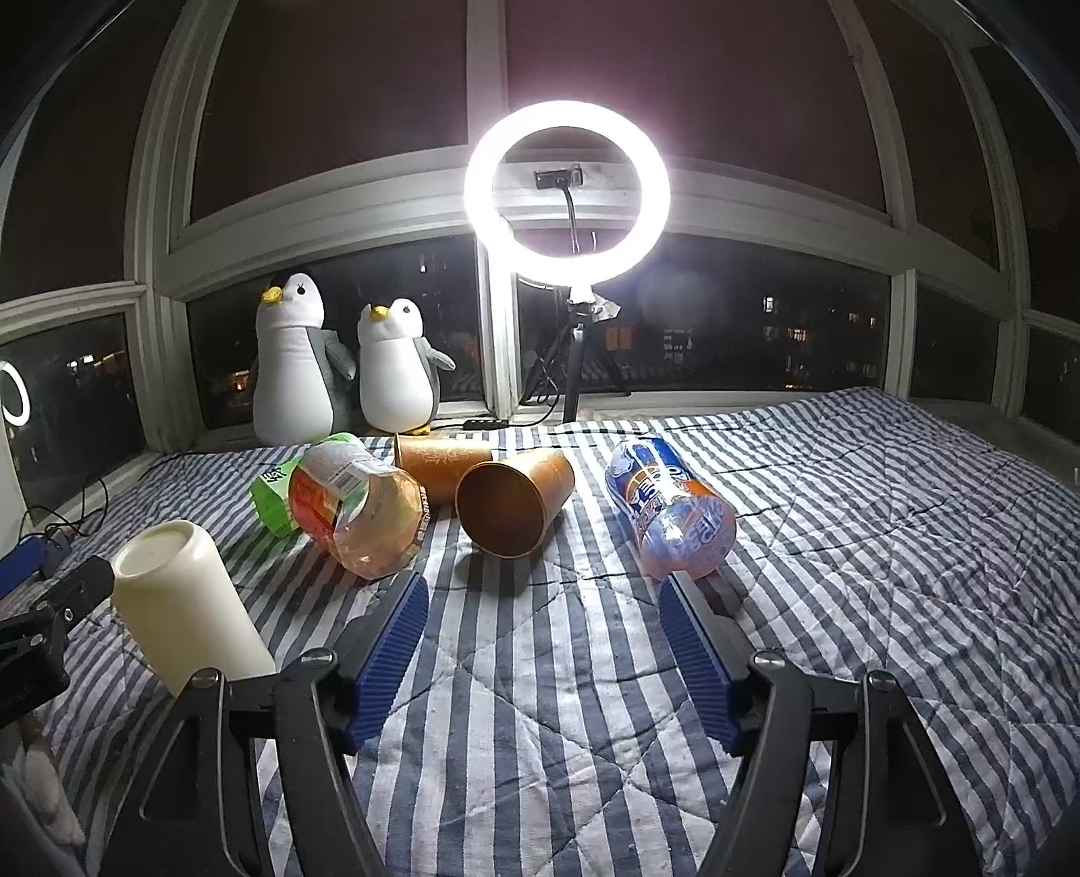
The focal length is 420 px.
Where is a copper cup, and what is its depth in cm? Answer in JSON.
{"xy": [437, 464], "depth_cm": 34.4}
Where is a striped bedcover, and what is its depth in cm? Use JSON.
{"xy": [541, 741], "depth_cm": 15.7}
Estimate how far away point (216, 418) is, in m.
0.69
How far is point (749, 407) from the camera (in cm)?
68.1
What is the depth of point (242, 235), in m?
0.50
